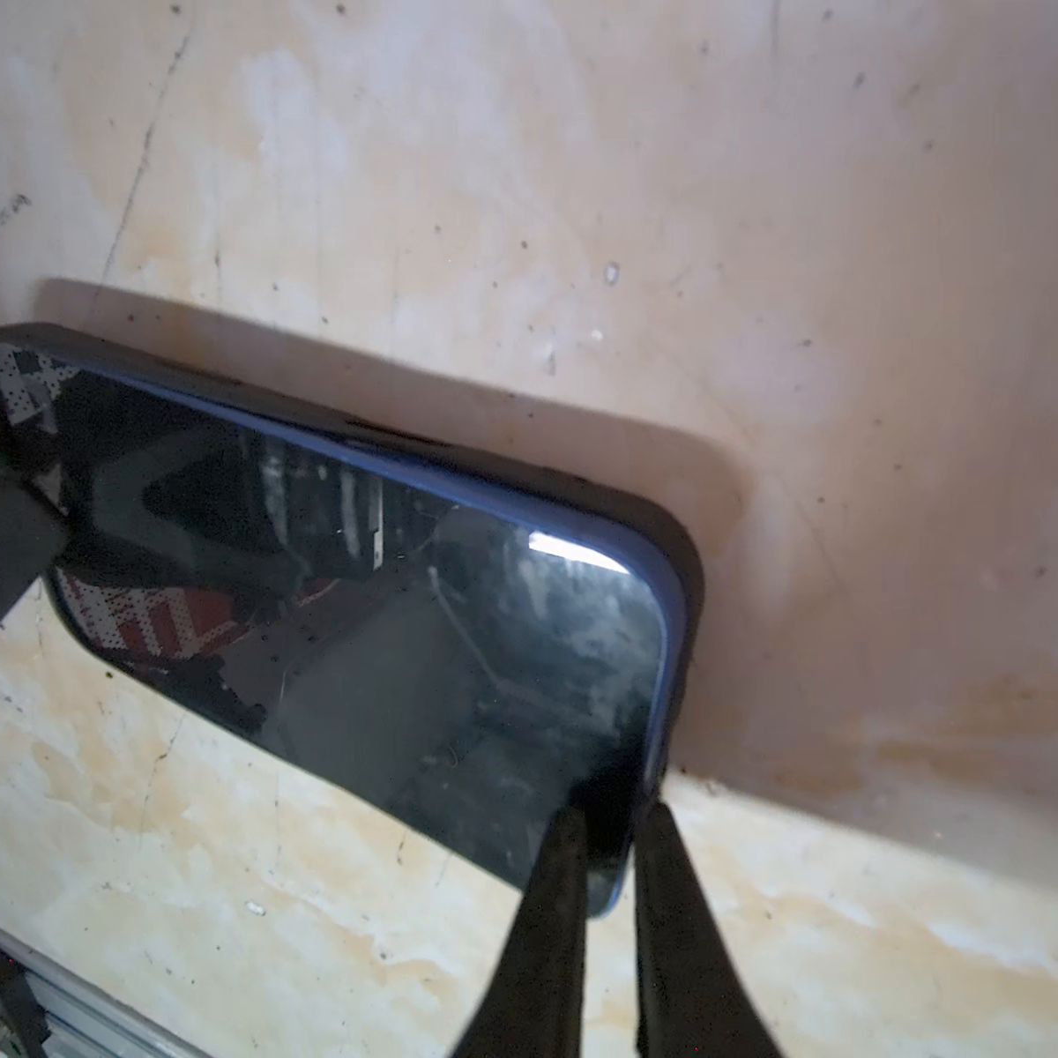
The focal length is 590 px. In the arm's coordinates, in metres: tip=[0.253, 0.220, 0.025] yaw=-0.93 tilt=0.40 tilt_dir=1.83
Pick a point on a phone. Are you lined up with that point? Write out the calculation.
Phone: at (349, 587)
Spot straight below the gripper: (609, 843)
Error right in the image ≈ -0.047 m
Error up in the image ≈ 0.036 m
Image right, in the arm's axes = (cos(yaw), sin(yaw)) = (cos(-0.93), sin(-0.93)) = (0.598, -0.802)
Image up, in the arm's axes = (-sin(yaw), cos(yaw)) = (0.802, 0.598)
Move = error right × image right + error up × image up = -0.047 × (0.598, -0.802) + 0.036 × (0.802, 0.598) = (0.001, 0.059) m
Goal = tip + move = (0.253, 0.220) + (0.001, 0.059) = (0.254, 0.279) m
Length of the move = √(0.001² + 0.059²) = 0.059 m
Lined up (within 0.02 m)? 0.059 ≥ 0.02, so no
